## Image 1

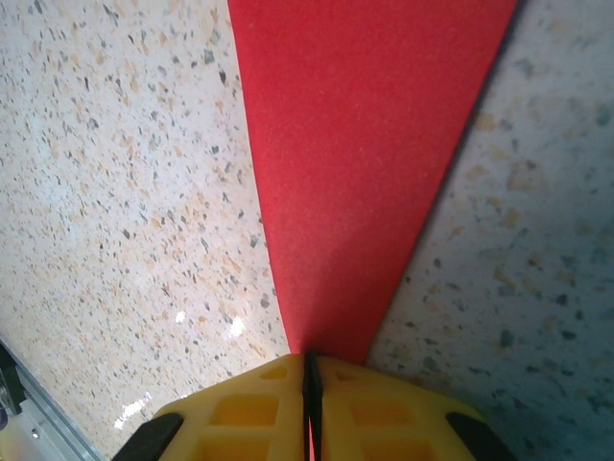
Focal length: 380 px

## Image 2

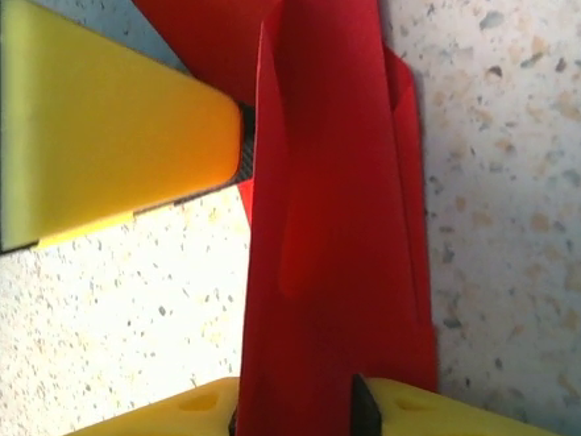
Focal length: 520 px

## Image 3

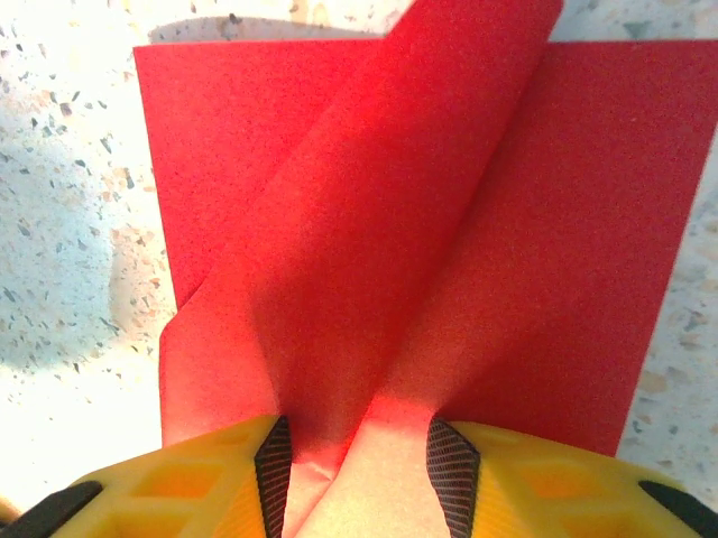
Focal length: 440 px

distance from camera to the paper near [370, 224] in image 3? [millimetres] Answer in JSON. {"answer_mm": 75}
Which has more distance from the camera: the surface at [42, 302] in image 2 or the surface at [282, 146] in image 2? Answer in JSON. {"answer": "surface at [42, 302] in image 2"}
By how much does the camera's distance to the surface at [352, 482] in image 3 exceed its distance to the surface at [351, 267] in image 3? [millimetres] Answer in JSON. {"answer_mm": 23}
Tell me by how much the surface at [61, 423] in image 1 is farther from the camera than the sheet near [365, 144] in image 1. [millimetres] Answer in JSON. {"answer_mm": 224}
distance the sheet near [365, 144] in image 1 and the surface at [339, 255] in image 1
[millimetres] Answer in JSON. {"answer_mm": 23}
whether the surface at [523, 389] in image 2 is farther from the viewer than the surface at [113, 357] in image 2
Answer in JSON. {"answer": false}
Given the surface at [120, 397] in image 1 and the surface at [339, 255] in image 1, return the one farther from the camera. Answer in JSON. {"answer": "surface at [120, 397] in image 1"}
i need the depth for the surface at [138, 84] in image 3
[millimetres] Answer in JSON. {"answer_mm": 87}
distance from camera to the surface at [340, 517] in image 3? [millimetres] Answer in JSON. {"answer_mm": 107}
